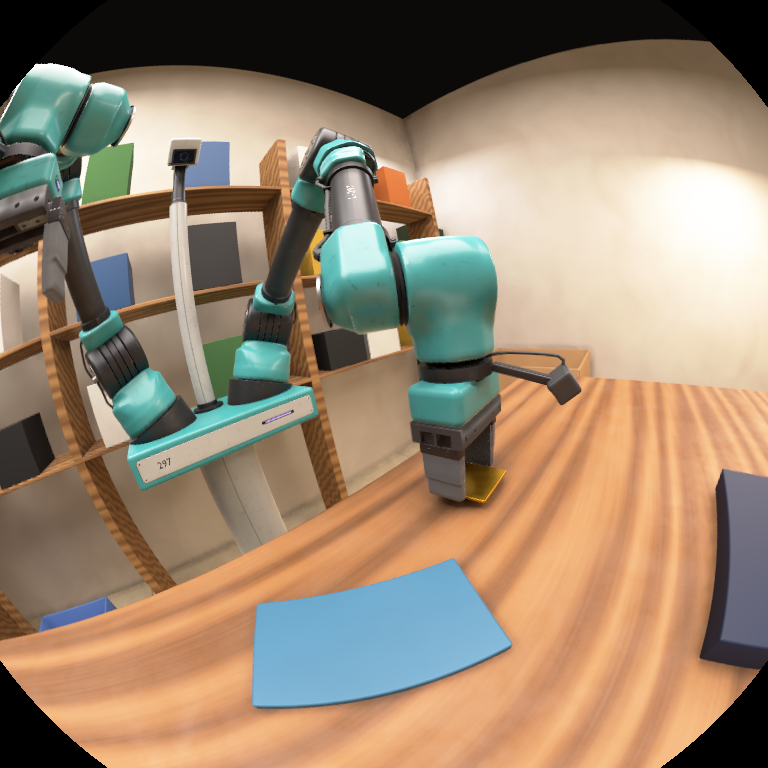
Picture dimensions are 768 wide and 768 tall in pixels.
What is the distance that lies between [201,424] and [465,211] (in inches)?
84.84

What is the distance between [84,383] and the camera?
713 mm

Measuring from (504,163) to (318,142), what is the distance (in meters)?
1.88

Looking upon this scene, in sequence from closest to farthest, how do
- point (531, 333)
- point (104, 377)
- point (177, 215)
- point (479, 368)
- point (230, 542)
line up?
point (479, 368)
point (104, 377)
point (177, 215)
point (230, 542)
point (531, 333)

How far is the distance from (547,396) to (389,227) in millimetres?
1769

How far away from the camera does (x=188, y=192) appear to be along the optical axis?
2.212 feet

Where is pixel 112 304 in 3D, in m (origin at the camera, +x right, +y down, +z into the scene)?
(-0.826, -0.242, 0.562)

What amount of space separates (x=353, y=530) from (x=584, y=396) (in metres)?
0.47

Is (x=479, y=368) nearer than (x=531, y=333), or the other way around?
(x=479, y=368)

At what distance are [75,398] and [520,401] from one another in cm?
131.3

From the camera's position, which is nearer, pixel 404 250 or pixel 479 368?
pixel 404 250

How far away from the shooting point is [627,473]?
22.4 cm

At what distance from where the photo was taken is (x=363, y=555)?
21.7 cm

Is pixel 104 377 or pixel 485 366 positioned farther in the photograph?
pixel 104 377

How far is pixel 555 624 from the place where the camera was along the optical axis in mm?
112

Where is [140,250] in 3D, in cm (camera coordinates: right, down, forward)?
(-106.6, -58.5, 82.7)

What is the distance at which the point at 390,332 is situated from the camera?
1.37m

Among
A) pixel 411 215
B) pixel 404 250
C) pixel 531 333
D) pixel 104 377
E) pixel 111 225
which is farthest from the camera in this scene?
pixel 531 333

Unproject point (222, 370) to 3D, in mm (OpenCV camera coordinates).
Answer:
(-540, -45, 849)

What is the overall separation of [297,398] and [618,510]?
0.66 metres

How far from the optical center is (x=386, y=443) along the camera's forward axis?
1.94 metres

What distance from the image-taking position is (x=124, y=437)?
2.023 feet

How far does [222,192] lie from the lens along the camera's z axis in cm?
77.3
